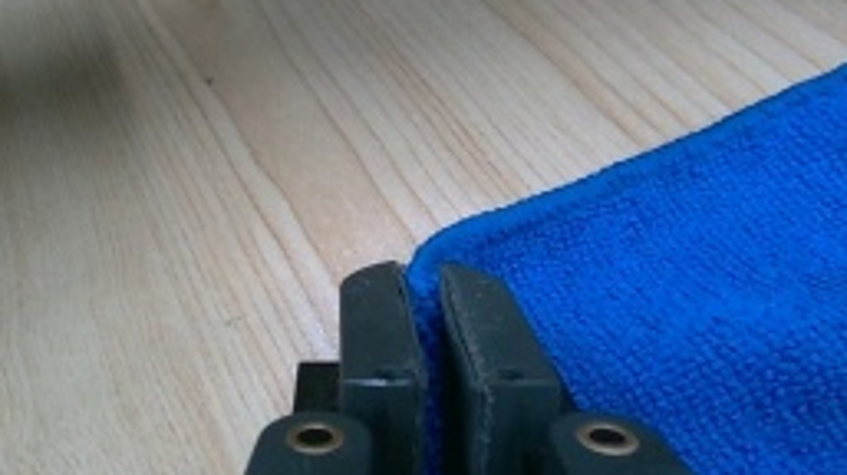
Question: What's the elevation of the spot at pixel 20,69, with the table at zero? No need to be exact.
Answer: Its height is 0 millimetres.

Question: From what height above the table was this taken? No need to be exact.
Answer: It's 113 millimetres up.

